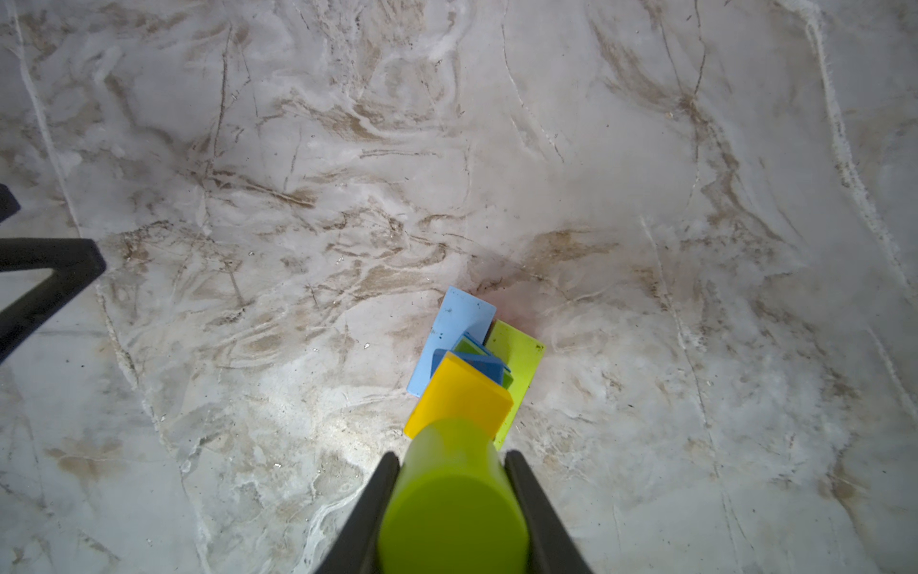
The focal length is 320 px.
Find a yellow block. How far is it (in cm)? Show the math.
Pixel: (460, 395)
Opposite edges: (424, 391), (496, 433)
Size in the image = √((496 − 424)² + (433 − 391)²) = 83 px
Physical size ≈ 2.9 cm
Distance = focal length × physical size / size in the image = 320 × 2.9 / 83 = 11.2 cm
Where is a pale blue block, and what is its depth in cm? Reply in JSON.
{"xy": [466, 314], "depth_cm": 17.7}
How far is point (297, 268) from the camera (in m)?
0.228
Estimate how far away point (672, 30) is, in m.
0.220
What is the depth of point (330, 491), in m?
0.223
